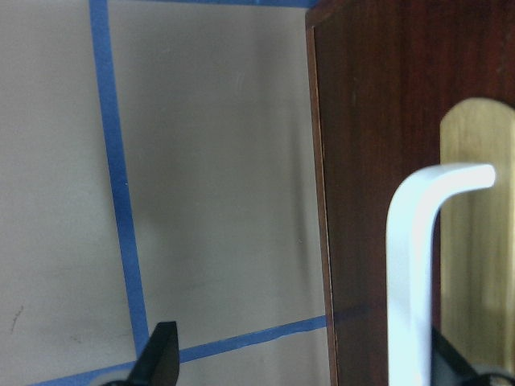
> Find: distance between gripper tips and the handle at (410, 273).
5.9 centimetres
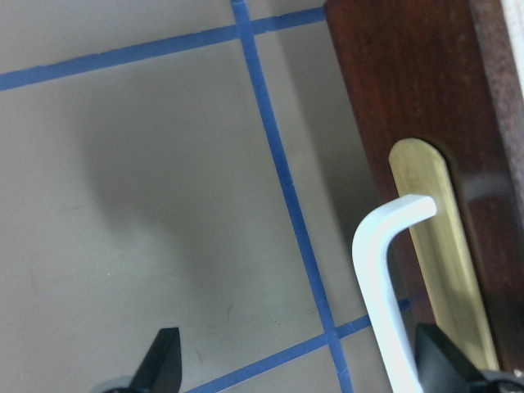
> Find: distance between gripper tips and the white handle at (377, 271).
4.4 centimetres
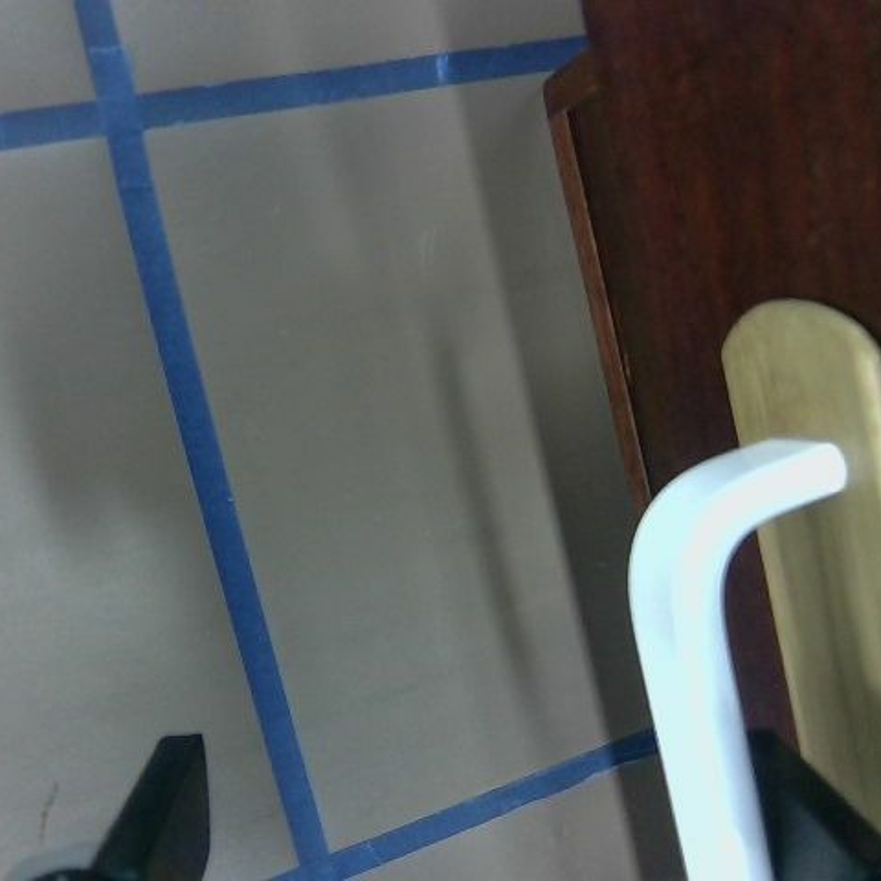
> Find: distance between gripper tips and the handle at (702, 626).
5.3 centimetres
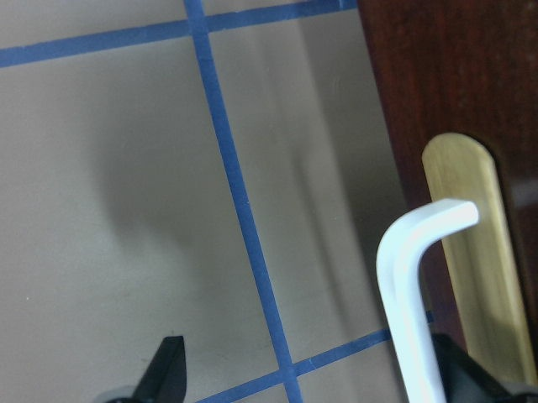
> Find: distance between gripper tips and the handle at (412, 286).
5.5 centimetres
